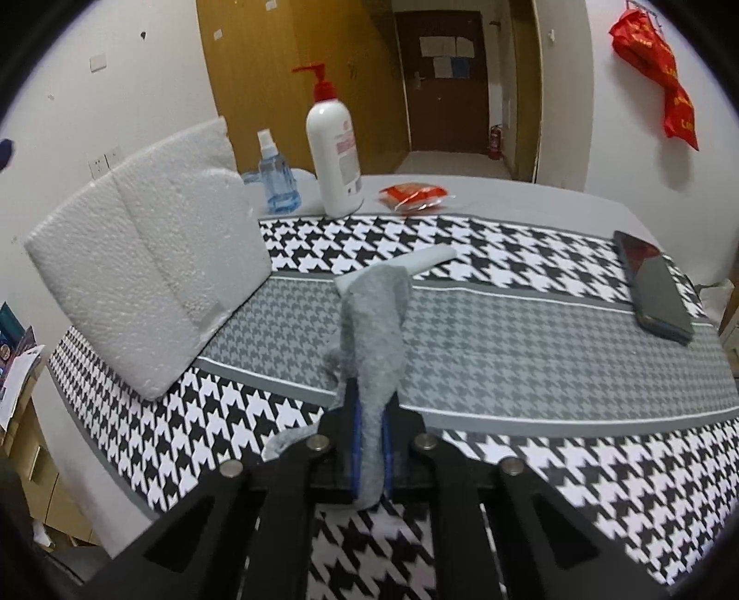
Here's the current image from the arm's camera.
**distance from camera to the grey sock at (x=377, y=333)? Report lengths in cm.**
That's 10.3 centimetres.

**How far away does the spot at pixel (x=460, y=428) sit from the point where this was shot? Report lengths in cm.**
That's 14.1 centimetres.

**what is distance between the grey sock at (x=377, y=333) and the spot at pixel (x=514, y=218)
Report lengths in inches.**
Estimated: 11.2 inches.

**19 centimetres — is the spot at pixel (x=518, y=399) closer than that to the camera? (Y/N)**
Y

